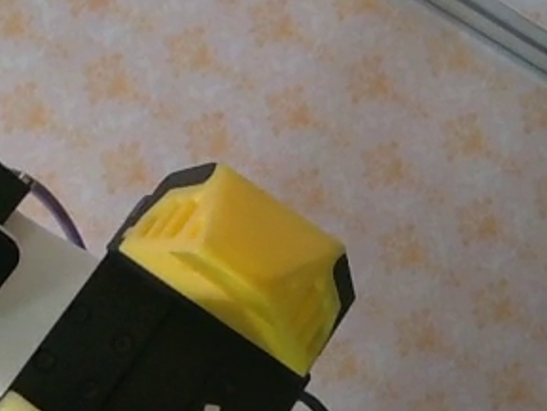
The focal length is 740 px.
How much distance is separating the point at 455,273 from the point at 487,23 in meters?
0.270

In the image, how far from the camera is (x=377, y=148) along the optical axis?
2.724ft

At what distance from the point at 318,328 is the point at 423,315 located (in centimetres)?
68.7

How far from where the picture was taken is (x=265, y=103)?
32.12 inches

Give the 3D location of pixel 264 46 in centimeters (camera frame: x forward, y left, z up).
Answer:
(81.9, 1.2, 16.8)

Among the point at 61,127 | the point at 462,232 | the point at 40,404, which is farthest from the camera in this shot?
the point at 462,232

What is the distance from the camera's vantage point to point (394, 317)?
0.823 m

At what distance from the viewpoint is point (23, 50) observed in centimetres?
78.4

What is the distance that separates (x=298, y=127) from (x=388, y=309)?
223 mm

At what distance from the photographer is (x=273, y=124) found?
2.677ft

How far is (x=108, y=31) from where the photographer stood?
0.797 m

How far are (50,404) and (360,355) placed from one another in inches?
25.82

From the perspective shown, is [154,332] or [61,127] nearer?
[154,332]

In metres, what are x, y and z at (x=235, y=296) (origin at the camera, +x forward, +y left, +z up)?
(0.149, 0.008, -0.019)

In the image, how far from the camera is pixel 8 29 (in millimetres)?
783

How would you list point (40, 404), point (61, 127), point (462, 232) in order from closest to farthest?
point (40, 404) → point (61, 127) → point (462, 232)

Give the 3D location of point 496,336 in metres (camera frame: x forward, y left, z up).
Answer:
(0.838, -0.249, -0.148)

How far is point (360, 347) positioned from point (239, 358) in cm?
63.4

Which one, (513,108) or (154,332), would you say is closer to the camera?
(154,332)

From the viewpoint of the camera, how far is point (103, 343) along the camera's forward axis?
0.194 m

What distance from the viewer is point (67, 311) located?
19.4cm

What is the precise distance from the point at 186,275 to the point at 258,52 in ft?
2.235

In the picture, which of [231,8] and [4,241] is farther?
[231,8]
